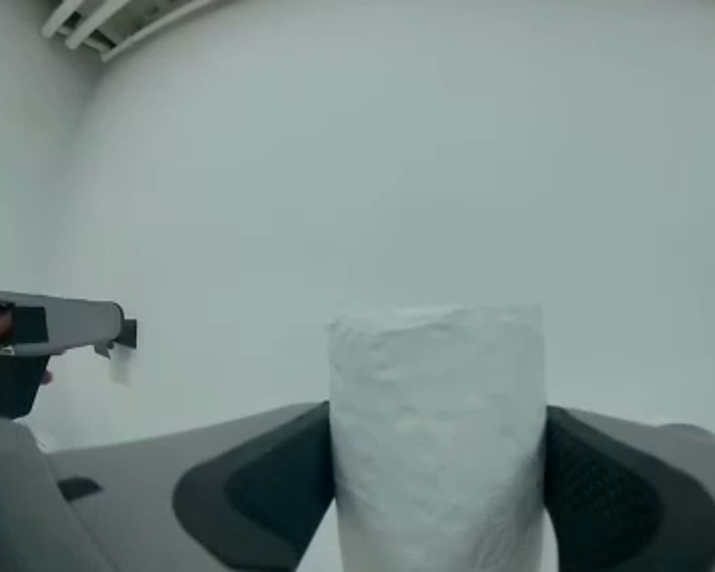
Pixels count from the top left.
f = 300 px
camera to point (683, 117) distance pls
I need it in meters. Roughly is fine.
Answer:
0.44
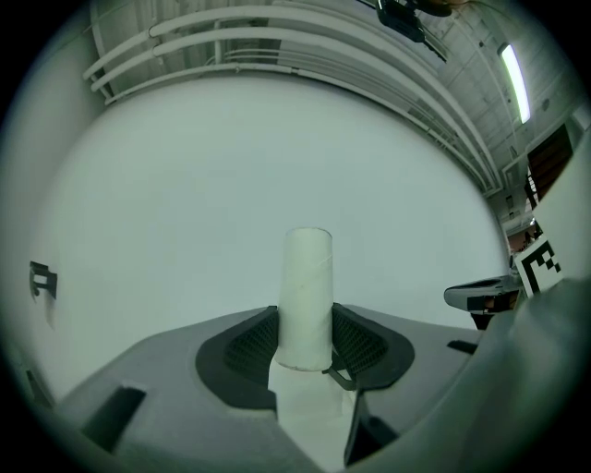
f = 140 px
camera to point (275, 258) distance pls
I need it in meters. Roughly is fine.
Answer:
0.27
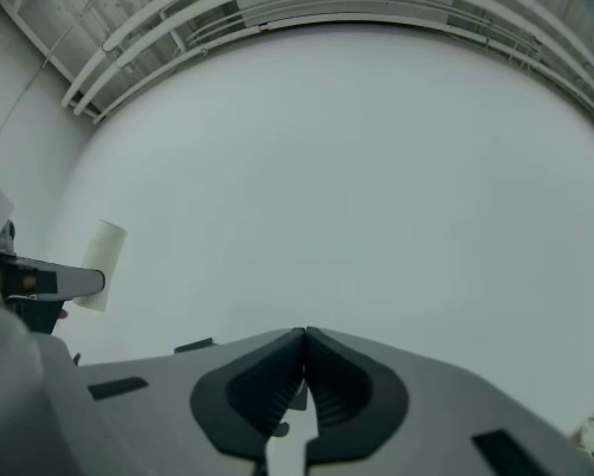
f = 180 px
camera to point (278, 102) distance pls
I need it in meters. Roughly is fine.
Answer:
0.40
